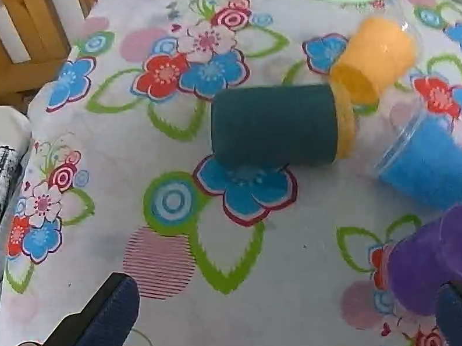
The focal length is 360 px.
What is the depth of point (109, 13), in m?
0.42
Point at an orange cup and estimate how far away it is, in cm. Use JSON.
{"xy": [379, 52], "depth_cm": 31.7}
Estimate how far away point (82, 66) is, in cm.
36.2
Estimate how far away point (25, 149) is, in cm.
49.2
